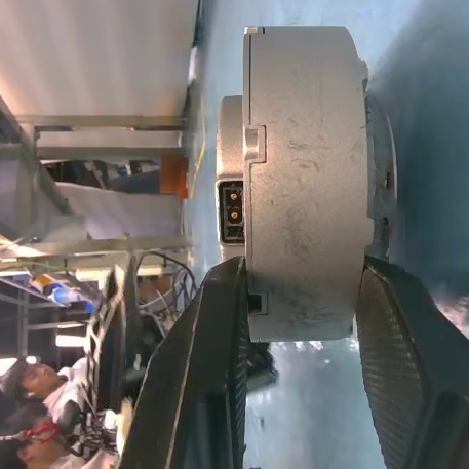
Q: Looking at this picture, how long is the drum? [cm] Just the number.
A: 7.5
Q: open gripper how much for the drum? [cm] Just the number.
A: 4.7
